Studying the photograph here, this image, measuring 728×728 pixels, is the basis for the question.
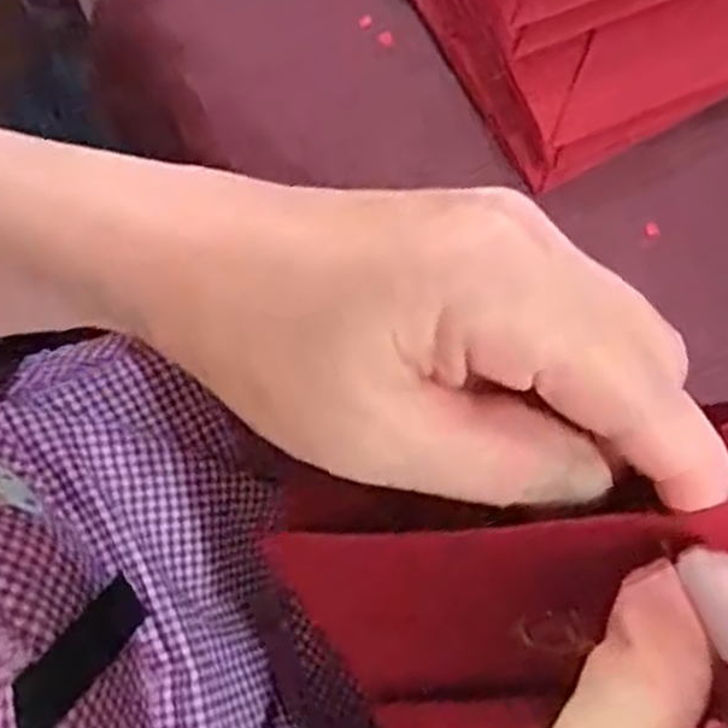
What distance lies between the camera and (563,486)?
0.652 ft

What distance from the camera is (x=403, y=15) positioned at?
349mm

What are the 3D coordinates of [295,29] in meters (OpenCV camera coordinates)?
(-0.026, -0.128, 0.353)

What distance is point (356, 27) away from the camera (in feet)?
1.151

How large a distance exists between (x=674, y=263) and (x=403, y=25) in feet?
0.439

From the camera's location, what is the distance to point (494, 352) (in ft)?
0.567

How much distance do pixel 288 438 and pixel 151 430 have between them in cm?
33.4

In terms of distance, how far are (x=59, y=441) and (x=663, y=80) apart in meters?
0.336

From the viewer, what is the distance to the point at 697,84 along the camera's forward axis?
0.332m

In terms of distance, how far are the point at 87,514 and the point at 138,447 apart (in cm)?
4.7

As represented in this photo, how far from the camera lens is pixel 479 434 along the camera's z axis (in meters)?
0.188

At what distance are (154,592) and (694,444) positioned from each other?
0.354 metres

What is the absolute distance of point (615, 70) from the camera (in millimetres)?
326

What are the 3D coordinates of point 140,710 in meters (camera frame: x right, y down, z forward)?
(-0.102, 0.158, 0.422)

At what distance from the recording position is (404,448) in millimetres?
188

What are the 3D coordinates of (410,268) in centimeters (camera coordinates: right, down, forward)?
(0.9, -1.8, 17.2)

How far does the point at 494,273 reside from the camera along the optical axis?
0.168 metres
